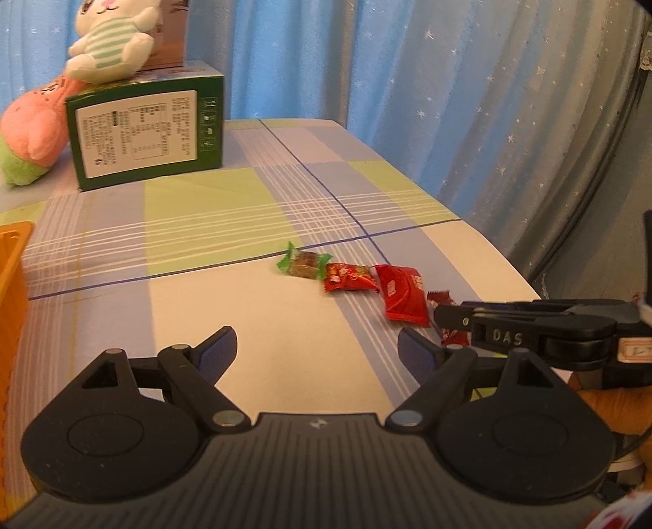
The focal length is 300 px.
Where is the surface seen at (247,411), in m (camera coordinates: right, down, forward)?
(-0.045, 0.098, 0.172)

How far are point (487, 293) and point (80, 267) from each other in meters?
0.413

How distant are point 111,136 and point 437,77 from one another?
698 millimetres

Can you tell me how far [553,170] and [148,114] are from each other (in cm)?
107.6

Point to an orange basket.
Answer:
(12, 285)

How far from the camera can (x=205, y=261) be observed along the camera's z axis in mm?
260

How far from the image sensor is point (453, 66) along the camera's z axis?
581 mm

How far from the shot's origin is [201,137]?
347 mm

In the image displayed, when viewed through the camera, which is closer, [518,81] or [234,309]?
[234,309]

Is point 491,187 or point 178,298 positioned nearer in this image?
point 178,298

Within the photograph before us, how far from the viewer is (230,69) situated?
527 millimetres

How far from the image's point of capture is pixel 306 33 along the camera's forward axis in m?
0.550

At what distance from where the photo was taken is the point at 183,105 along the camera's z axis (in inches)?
12.15

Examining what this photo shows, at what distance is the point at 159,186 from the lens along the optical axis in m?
0.336

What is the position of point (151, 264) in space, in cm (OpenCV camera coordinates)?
(-14.9, 0.6, 24.4)

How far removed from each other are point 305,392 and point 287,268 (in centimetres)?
11.3

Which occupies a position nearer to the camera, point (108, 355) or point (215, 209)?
point (108, 355)

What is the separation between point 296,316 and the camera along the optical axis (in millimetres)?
235
